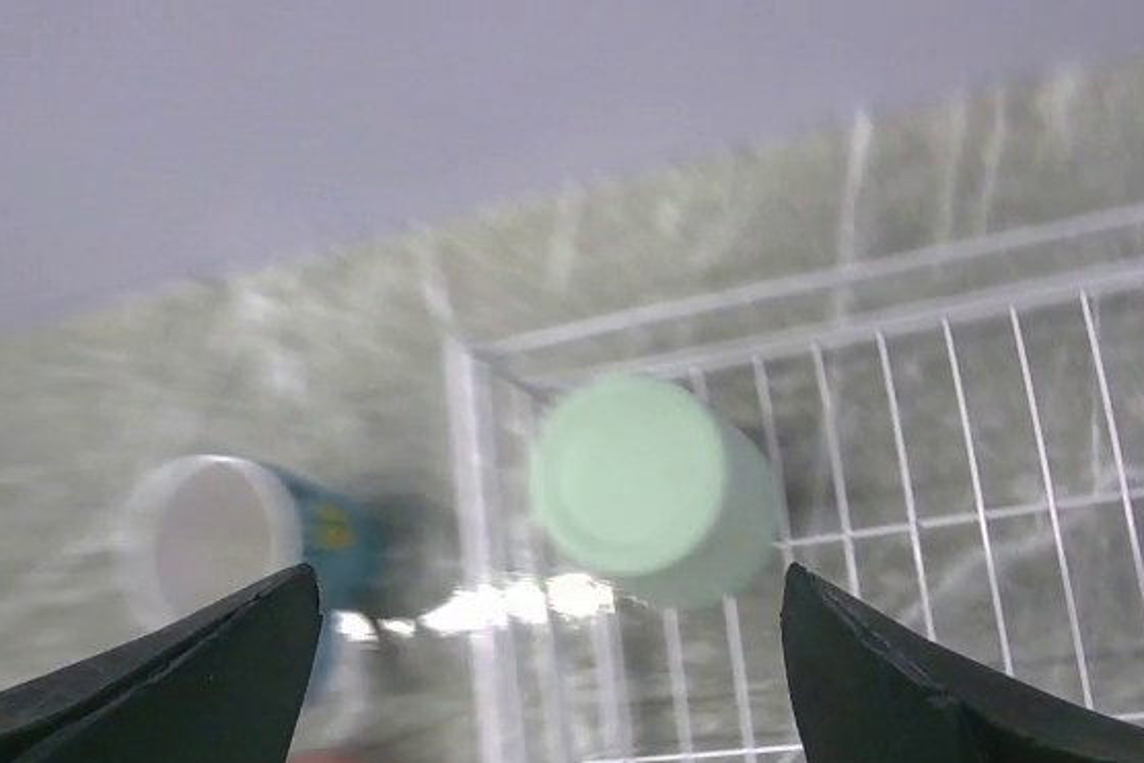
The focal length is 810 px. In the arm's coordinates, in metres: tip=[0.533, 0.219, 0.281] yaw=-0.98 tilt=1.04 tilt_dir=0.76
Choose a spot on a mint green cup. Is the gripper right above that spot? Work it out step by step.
Mint green cup: pixel (655, 494)
Spot straight below the gripper: (658, 595)
Gap right in the picture ≈ 0.006 m
Gap up in the picture ≈ 0.029 m
Picture right, in the arm's axes = (cos(yaw), sin(yaw)) = (cos(-0.98), sin(-0.98)) = (0.557, -0.830)
Picture up, in the arm's axes = (-sin(yaw), cos(yaw)) = (0.830, 0.557)
Move = gap right × picture right + gap up × picture up = 0.006 × (0.557, -0.830) + 0.029 × (0.830, 0.557) = (0.027, 0.011) m
Goal = tip + move = (0.533, 0.219) + (0.027, 0.011) = (0.560, 0.230) m
Length of the move = √(0.027² + 0.011²) = 0.029 m
Lined up (within 0.02 m)? 0.029 ≥ 0.02, so no
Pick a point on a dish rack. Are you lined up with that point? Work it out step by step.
Dish rack: pixel (980, 416)
Spot straight below the gripper: (658, 595)
Gap right in the picture ≈ 0.125 m
Gap up in the picture ≈ 0.085 m
Picture right, in the arm's axes = (cos(yaw), sin(yaw)) = (cos(-0.98), sin(-0.98)) = (0.557, -0.830)
Picture up, in the arm's axes = (-sin(yaw), cos(yaw)) = (0.830, 0.557)
Move = gap right × picture right + gap up × picture up = 0.125 × (0.557, -0.830) + 0.085 × (0.830, 0.557) = (0.140, -0.056) m
Goal = tip + move = (0.533, 0.219) + (0.140, -0.056) = (0.673, 0.163) m
Length of the move = √(0.140² + (-0.056)²) = 0.151 m
Lined up (within 0.02 m)? 0.151 ≥ 0.02, so no
